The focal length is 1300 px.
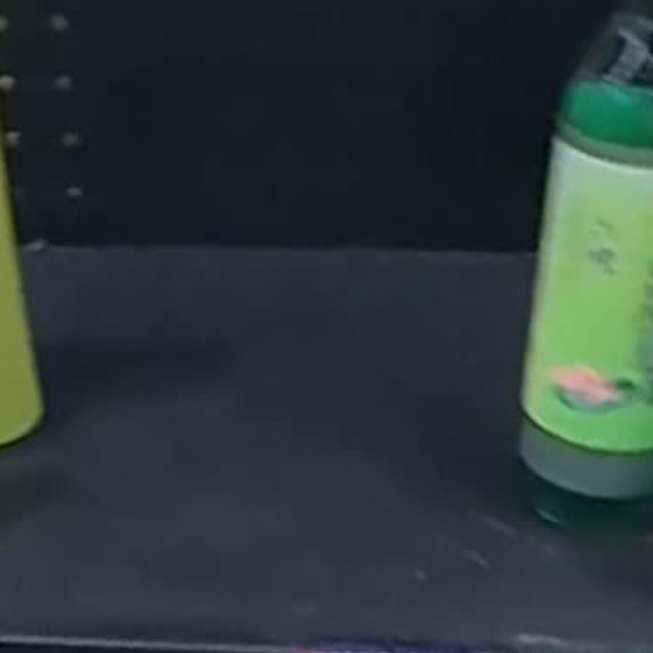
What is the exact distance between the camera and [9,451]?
443 mm

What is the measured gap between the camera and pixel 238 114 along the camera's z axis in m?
0.560

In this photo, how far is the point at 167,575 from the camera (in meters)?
0.383

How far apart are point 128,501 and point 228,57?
213 mm

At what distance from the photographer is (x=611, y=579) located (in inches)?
15.51

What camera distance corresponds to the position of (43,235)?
1.899ft

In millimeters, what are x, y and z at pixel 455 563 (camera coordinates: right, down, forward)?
(39, 71, 393)

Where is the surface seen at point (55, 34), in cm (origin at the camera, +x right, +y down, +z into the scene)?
(-11.1, -11.9, 53.5)

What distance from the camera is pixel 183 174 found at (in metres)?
0.570

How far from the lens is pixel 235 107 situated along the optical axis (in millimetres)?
559

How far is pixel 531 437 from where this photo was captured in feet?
1.365

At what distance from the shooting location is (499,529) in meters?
0.415

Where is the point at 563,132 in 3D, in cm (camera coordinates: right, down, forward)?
(6.5, -5.3, 36.7)
